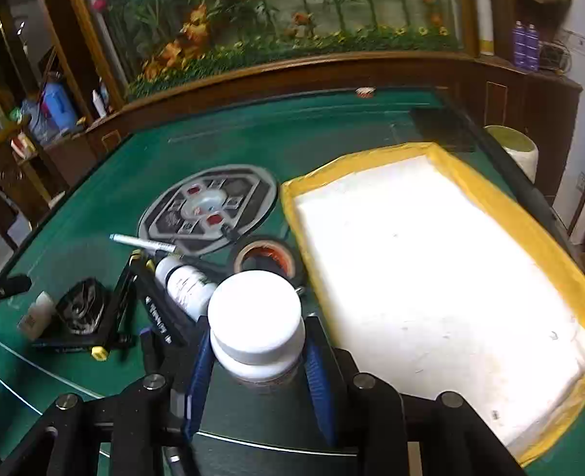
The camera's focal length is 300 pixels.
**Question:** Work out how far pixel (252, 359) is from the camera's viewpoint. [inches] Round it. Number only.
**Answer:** 3

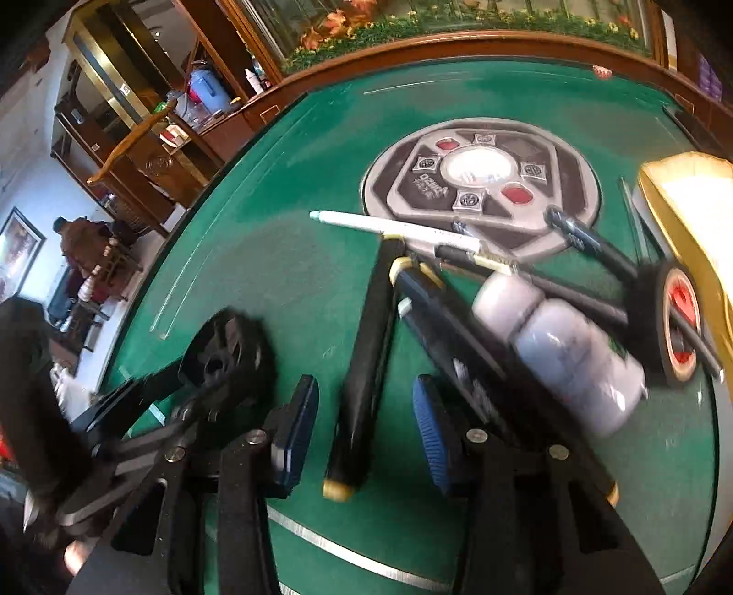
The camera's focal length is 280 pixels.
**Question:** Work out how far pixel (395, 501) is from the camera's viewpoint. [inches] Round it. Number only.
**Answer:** 4

